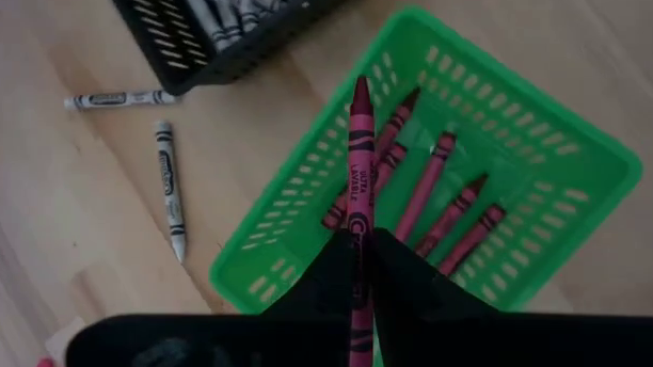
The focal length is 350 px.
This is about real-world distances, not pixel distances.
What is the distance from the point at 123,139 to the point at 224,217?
9.0cm

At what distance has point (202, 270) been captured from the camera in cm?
22.5

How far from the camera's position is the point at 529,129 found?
0.152m

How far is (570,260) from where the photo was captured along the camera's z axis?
18.2 cm

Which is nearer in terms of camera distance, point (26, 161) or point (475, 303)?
point (475, 303)

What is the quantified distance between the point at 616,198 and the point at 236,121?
19.4 cm

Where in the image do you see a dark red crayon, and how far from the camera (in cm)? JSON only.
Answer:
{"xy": [359, 162], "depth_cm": 10.1}

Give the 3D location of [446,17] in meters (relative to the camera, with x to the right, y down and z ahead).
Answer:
(0.066, -0.092, 0.190)

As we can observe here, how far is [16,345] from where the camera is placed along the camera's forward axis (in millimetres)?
259

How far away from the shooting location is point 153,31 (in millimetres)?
177

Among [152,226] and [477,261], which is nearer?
[477,261]

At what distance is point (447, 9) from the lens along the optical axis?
0.190 metres

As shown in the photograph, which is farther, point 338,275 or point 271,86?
point 271,86

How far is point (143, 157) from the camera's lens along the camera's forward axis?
23.1 cm

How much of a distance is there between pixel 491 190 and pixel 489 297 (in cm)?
6.2

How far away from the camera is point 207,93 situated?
0.220 m

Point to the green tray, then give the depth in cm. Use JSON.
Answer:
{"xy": [568, 137], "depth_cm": 13.8}

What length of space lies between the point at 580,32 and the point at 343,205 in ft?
0.506

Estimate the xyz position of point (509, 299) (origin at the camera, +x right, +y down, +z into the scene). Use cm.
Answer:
(7.4, 4.7, 13.8)
